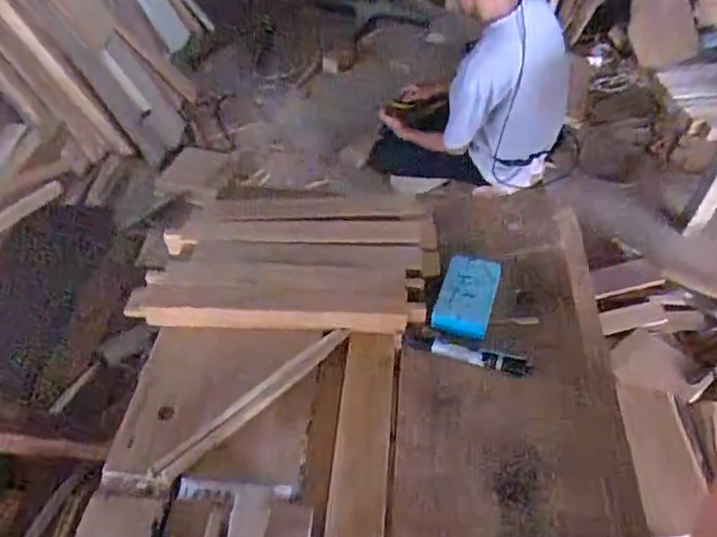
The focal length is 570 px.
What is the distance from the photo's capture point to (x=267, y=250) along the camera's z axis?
2.304 feet

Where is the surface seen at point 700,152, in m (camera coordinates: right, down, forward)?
(1.070, -0.363, 1.762)

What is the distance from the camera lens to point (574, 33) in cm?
255.0

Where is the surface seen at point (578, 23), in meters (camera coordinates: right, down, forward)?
(1.006, -1.119, 2.587)

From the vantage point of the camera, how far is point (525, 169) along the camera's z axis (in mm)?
1949

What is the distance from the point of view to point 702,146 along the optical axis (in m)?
1.750

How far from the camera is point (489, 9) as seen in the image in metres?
1.730

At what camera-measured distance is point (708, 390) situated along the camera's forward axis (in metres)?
1.543

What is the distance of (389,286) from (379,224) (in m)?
0.108

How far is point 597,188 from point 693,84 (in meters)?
0.505

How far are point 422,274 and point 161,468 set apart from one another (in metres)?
0.341

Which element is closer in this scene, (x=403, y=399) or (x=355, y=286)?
(x=403, y=399)

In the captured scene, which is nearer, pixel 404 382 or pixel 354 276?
pixel 404 382

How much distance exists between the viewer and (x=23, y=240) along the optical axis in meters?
0.757

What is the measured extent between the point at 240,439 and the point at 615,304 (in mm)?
1451

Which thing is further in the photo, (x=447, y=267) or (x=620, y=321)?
(x=620, y=321)

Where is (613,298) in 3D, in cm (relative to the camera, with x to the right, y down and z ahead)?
(77.8, 9.2, 172.3)

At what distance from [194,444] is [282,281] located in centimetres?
20.5

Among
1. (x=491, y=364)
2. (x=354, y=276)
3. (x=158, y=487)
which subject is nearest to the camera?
(x=158, y=487)

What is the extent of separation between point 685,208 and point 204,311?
176.1 centimetres

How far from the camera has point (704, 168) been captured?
179.3 centimetres

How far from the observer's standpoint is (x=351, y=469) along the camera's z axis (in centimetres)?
56.0

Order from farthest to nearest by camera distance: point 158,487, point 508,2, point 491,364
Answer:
1. point 508,2
2. point 491,364
3. point 158,487
